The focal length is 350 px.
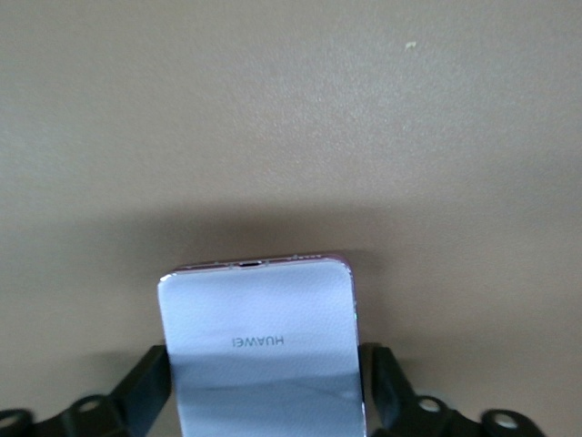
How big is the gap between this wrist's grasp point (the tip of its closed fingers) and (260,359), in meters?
0.04

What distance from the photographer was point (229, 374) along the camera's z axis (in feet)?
0.43

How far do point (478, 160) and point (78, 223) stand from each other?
16.1 centimetres

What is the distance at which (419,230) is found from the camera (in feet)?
0.46

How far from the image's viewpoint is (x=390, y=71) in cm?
13.2

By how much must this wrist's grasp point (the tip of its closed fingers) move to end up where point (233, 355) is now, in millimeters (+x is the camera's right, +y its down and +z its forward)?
(-12, -13, -34)

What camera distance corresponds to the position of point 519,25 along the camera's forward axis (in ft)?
0.42

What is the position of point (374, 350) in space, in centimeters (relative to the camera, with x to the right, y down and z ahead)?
(3.3, 5.2, 14.4)

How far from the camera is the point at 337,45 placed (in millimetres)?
132

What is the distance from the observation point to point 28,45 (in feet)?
0.44

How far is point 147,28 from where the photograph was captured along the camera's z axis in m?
0.13

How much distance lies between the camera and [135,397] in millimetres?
119

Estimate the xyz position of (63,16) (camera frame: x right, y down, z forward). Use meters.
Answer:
(-0.087, -0.078, 0.133)

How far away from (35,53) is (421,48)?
0.483 feet

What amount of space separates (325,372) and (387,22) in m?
0.13

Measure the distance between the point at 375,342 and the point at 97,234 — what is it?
123 millimetres

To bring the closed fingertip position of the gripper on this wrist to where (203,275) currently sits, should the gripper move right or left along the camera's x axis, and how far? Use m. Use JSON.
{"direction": "left", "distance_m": 0.022}

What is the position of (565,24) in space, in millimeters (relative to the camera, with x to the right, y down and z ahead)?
(100, -73, 129)

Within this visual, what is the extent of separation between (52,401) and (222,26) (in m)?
0.17

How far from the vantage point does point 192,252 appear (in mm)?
143

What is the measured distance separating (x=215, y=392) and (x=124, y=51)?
134 mm
